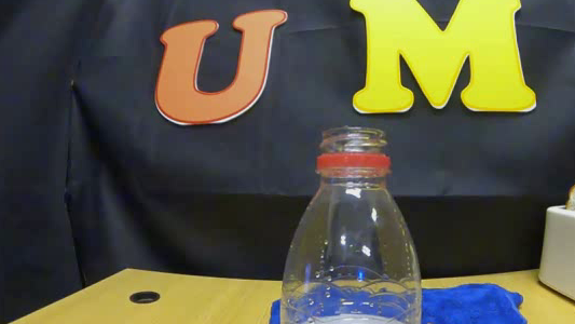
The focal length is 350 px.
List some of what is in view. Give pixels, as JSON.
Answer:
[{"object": "clear water bottle", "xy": [350, 316]}]

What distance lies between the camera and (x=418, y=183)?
0.522 m

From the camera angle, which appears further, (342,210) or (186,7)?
(186,7)

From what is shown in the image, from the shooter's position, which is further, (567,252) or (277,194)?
(277,194)

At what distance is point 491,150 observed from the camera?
49.3 cm

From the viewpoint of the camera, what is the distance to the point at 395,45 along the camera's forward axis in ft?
1.812

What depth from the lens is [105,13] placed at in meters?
0.723

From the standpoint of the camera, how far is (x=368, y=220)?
0.114 metres

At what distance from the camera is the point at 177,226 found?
636mm

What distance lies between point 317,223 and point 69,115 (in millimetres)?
788

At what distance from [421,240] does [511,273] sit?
0.668 ft

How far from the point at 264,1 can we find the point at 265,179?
0.424 metres

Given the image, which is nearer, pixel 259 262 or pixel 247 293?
pixel 247 293

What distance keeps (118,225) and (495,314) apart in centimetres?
73.1

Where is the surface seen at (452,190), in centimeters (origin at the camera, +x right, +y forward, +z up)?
(26.7, 50.6, -5.1)

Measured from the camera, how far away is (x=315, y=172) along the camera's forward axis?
568 mm

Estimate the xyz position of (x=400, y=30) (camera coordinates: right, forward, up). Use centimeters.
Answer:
(19.1, 55.2, 27.4)

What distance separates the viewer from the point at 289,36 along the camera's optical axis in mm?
620
